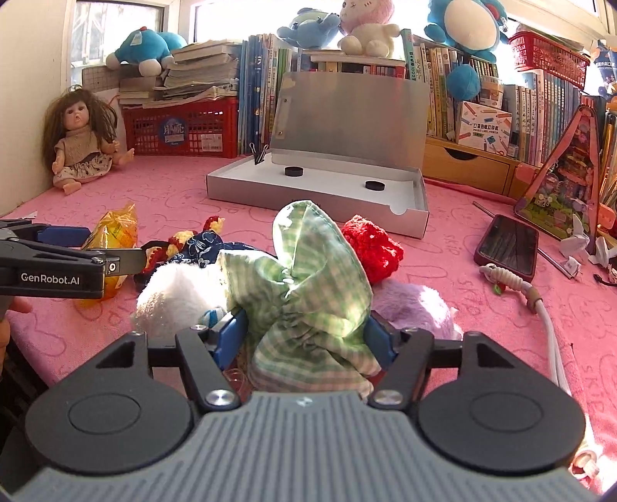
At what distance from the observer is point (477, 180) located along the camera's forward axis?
51.8 centimetres

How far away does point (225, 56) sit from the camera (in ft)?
1.718

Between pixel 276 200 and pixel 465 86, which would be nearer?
pixel 276 200

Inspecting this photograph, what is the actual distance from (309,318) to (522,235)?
1.209 feet

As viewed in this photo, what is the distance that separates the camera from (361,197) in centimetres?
42.9

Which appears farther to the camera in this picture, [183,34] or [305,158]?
[183,34]

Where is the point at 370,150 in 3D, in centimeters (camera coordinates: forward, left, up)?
(54.0, -12.8, 19.0)

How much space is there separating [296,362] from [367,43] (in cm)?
66.2

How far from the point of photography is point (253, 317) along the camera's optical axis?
4.89 inches

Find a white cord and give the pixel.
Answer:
(540,309)

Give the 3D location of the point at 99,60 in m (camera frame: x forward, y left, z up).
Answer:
(1.030, 1.155, 1.038)

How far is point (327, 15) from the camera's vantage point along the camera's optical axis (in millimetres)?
487

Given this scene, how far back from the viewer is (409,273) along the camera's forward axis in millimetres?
265

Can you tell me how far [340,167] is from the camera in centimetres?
53.8

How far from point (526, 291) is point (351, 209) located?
0.716 ft

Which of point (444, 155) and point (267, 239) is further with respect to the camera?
point (444, 155)

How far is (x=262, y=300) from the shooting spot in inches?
4.80

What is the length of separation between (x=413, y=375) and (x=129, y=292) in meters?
0.234

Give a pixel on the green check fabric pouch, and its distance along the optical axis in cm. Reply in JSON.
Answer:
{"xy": [309, 286], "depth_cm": 11.3}
